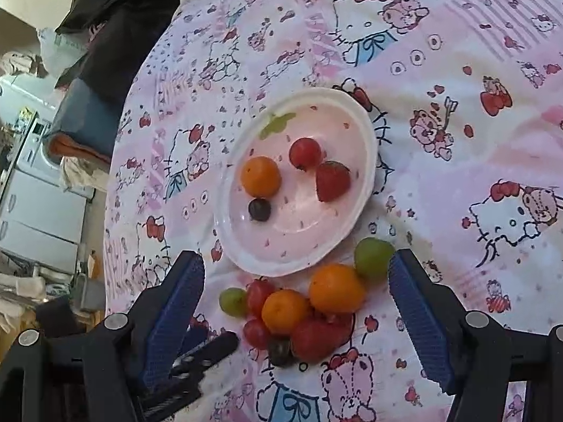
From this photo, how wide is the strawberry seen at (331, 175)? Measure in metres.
0.031 m.
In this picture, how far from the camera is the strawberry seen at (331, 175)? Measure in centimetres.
28.8 cm.
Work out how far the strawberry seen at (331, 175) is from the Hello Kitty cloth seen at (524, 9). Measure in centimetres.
23.2 cm.
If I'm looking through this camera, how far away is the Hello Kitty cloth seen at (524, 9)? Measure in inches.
8.1 in.
